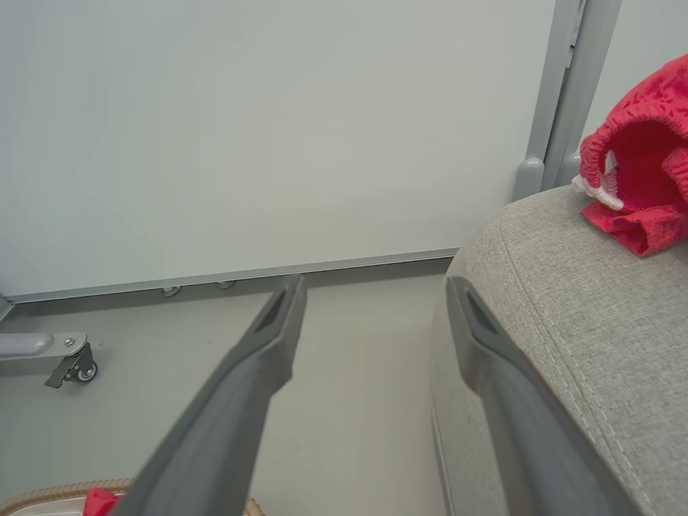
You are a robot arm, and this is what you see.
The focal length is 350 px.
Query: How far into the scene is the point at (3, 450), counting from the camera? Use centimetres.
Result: 53.0
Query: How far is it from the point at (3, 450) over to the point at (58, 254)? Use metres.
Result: 0.312
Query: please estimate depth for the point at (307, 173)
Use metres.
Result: 0.527
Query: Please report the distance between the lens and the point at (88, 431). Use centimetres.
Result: 53.7
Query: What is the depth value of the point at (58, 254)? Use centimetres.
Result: 61.6
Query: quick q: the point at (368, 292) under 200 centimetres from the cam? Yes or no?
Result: Yes.
